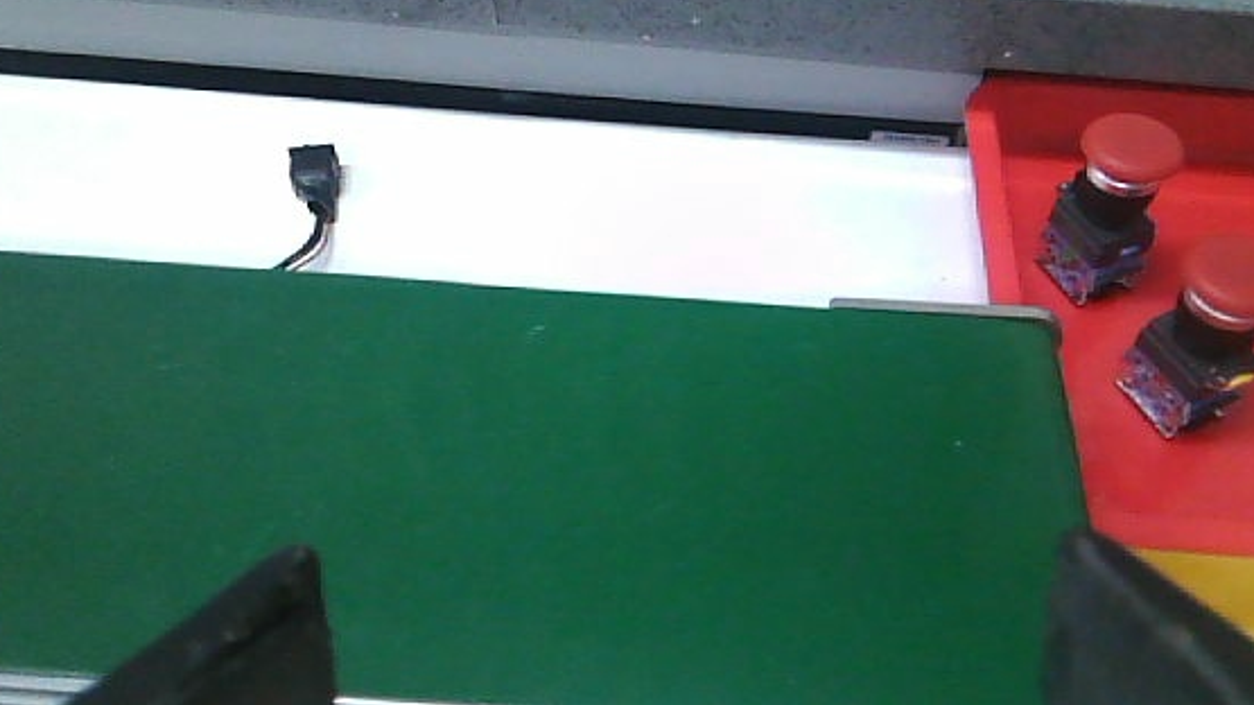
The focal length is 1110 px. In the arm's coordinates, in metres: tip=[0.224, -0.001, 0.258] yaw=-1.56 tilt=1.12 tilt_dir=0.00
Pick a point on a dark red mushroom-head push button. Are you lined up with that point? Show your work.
Dark red mushroom-head push button: pixel (1099, 233)
Going straight down, the gripper lands: below the picture
Offset right in the picture ≈ 0.162 m
Offset up in the picture ≈ 0.277 m
Picture right, in the arm's axes = (cos(yaw), sin(yaw)) = (cos(-1.56), sin(-1.56)) = (0.011, -1.000)
Picture up, in the arm's axes = (-sin(yaw), cos(yaw)) = (1.000, 0.011)
Move = offset right × picture right + offset up × picture up = 0.162 × (0.011, -1.000) + 0.277 × (1.000, 0.011) = (0.279, -0.159) m
New position = tip + move = (0.224, -0.001) + (0.279, -0.159) = (0.503, -0.160) m
Distance to move = √(0.279² + (-0.159)²) = 0.321 m
Lined up (within 0.02 m)? 0.321 ≥ 0.02, so no
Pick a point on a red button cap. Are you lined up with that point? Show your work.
Red button cap: pixel (1133, 148)
Going straight down, the gripper lands: below the picture
Offset right in the picture ≈ 0.167 m
Offset up in the picture ≈ 0.284 m
Picture right, in the arm's axes = (cos(yaw), sin(yaw)) = (cos(-1.56), sin(-1.56)) = (0.011, -1.000)
Picture up, in the arm's axes = (-sin(yaw), cos(yaw)) = (1.000, 0.011)
Move = offset right × picture right + offset up × picture up = 0.167 × (0.011, -1.000) + 0.284 × (1.000, 0.011) = (0.286, -0.164) m
New position = tip + move = (0.224, -0.001) + (0.286, -0.164) = (0.510, -0.165) m
Distance to move = √(0.286² + (-0.164)²) = 0.330 m
Lined up (within 0.02 m)? 0.330 ≥ 0.02, so no
